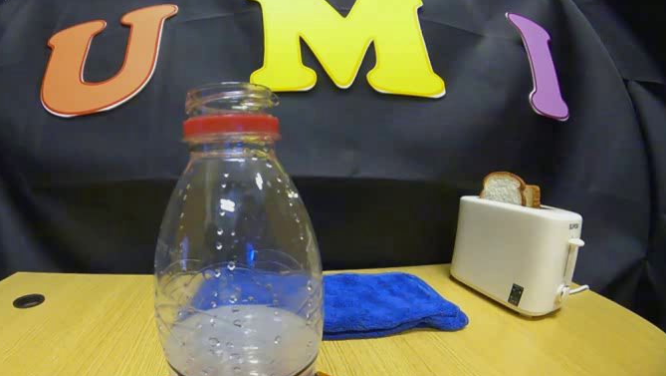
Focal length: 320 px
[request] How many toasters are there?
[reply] Just one.
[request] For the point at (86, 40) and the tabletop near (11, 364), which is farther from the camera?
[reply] point at (86, 40)
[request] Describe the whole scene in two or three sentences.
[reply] A clear bottle with a red ring around its neck stands at the front of a light wooden table, with a folded blue cloth behind it. A white toaster holding bread sits to the right. Behind the table hangs a dark cloth backdrop decorated with big colourful letters.
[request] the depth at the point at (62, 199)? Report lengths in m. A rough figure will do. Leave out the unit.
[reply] 0.41
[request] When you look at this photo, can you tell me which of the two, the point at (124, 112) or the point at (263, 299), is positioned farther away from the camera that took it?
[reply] point at (124, 112)
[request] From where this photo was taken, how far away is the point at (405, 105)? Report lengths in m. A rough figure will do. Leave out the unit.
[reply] 0.54
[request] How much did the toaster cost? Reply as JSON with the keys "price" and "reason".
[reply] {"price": null, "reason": "The photo does not show what the toaster cost, so I can't tell."}
